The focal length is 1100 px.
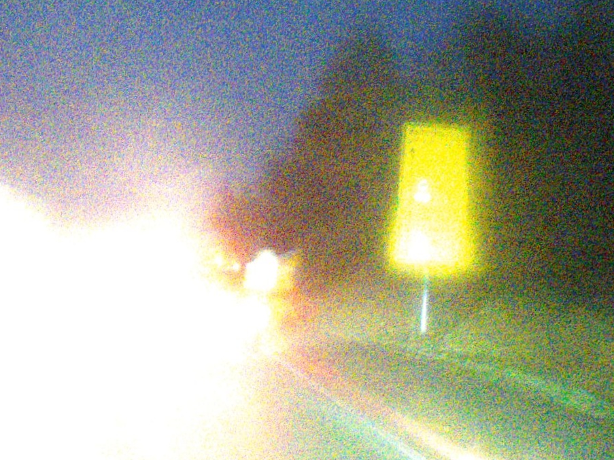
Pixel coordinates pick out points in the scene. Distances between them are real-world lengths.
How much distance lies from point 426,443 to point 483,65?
19.6 metres

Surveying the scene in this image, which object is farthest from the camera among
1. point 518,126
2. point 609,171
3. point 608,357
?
point 518,126

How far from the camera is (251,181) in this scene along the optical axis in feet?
211

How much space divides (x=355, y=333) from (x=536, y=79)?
809cm

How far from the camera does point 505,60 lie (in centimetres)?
2912

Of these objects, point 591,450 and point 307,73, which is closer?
point 591,450

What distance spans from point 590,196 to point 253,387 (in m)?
12.6

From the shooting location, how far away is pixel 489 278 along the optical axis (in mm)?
29208

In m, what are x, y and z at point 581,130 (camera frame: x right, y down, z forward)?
(6.96, -2.39, 28.82)

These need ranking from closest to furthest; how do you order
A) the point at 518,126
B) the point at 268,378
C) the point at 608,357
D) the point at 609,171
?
the point at 268,378
the point at 608,357
the point at 609,171
the point at 518,126

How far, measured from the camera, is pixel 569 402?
46.4 ft

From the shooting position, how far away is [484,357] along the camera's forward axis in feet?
76.3

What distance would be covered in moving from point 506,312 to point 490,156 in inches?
212

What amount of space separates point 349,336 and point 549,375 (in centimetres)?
1102

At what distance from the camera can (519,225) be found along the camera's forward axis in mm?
31575

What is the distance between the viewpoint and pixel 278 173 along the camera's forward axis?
63928 millimetres

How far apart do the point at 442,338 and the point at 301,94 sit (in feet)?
24.0

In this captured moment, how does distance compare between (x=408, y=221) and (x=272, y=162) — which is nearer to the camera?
(x=408, y=221)

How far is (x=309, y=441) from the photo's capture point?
34.9ft

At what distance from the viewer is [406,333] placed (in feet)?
94.8

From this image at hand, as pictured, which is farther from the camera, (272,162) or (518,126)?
(272,162)

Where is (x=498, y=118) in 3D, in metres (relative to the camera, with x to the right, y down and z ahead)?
(4.96, -2.75, 29.28)

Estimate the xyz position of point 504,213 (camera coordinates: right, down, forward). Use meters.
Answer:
(5.10, -0.40, 29.02)
